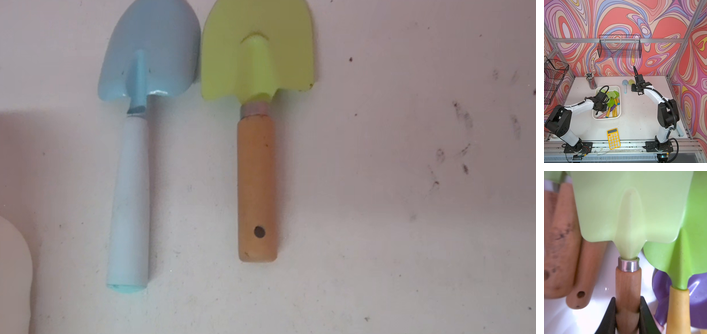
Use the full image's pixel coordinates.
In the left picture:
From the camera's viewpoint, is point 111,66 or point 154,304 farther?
point 111,66

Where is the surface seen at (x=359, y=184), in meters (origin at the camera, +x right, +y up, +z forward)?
(0.053, -0.012, 0.245)

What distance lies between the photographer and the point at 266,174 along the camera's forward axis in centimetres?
23.1

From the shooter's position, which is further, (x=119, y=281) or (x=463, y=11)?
(x=463, y=11)

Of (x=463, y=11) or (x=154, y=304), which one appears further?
(x=463, y=11)

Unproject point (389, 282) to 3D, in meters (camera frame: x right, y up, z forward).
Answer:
(0.068, -0.063, 0.226)

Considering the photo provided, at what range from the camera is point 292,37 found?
0.883 ft

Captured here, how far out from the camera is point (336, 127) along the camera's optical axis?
0.26 m

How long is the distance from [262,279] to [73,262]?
12.9 centimetres

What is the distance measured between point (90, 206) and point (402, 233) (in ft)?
0.66

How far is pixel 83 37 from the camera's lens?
0.984 feet

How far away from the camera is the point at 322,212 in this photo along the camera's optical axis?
0.793ft

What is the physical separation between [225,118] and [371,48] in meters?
0.10

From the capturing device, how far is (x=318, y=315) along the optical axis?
0.729ft

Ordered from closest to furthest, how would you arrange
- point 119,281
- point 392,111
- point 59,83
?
1. point 119,281
2. point 392,111
3. point 59,83

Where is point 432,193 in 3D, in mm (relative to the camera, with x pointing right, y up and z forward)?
(92, -17, 241)

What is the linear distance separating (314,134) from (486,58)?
4.20 inches

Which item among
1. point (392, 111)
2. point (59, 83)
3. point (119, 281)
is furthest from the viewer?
point (59, 83)

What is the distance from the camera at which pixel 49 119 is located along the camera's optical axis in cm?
27.9

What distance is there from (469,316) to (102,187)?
0.775 ft

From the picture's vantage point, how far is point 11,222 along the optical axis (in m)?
0.26

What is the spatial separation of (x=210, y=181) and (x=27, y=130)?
0.15 metres

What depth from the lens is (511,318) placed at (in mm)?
217
